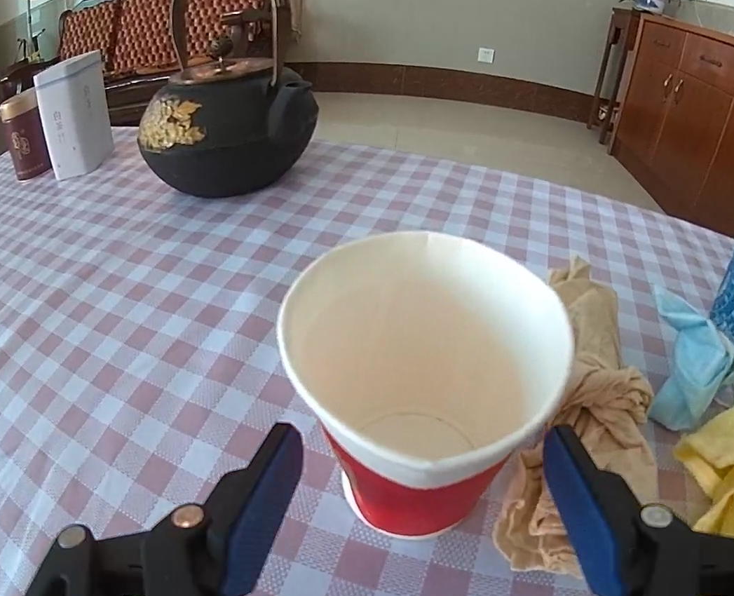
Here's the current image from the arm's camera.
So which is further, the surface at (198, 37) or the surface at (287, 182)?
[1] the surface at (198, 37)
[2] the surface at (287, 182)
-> 1
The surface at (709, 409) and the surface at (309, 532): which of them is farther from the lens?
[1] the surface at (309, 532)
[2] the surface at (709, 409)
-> 2
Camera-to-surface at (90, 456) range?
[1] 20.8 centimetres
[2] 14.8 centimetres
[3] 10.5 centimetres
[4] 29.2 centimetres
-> 2
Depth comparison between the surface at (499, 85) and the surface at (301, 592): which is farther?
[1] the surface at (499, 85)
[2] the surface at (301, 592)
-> 1
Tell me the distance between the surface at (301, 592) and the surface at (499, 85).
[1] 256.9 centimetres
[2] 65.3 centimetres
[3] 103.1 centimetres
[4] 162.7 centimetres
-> 1
